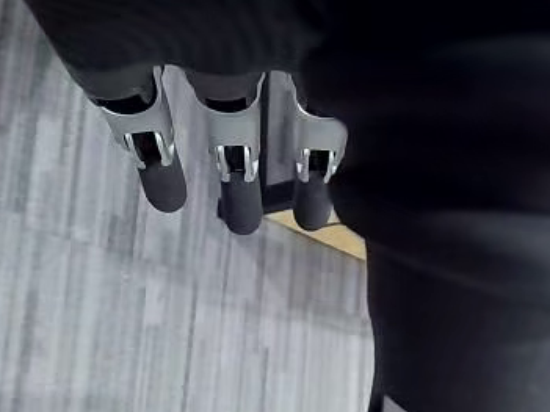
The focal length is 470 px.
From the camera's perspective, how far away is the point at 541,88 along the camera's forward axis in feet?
0.163

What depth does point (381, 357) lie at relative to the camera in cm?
7.5

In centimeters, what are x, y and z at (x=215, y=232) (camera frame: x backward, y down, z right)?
(-93.6, 5.4, -11.2)

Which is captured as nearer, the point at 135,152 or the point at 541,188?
the point at 541,188

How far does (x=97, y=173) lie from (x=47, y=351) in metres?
0.276

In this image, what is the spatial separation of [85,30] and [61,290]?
2.284 ft

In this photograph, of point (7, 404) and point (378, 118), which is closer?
point (378, 118)

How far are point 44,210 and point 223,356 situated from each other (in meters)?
0.395

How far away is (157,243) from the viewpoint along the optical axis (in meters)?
0.840

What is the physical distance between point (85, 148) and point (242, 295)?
1.252ft

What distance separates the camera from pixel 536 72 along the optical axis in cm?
5.0

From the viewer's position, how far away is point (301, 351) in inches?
41.69

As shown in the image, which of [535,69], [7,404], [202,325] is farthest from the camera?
[202,325]

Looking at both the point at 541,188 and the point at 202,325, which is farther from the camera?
the point at 202,325

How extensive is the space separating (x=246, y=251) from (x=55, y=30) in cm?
90.1

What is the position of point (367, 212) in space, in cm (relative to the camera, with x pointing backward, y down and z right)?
(-6.5, 0.1, 1.3)

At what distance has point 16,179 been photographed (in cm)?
70.5

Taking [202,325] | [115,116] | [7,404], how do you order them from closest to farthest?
1. [115,116]
2. [7,404]
3. [202,325]

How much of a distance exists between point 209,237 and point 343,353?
0.503 meters

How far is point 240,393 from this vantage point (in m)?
0.909

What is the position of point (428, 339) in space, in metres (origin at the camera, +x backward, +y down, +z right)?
(-0.064, 0.019, 0.022)

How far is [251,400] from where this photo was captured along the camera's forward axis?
0.926 meters

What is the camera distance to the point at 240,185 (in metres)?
0.192
